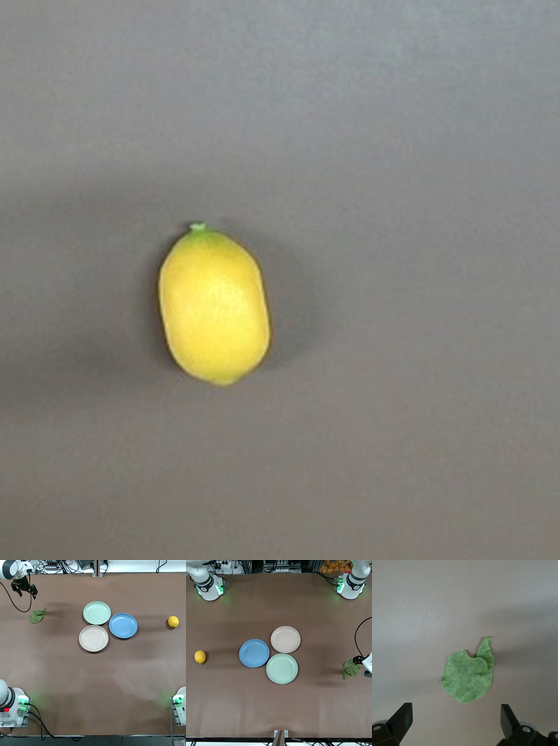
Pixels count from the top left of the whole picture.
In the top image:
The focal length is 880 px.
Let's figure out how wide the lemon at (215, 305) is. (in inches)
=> 2.4 inches
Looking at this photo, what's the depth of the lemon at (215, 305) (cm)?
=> 47.0 centimetres
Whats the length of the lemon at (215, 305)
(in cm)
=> 9.2 centimetres
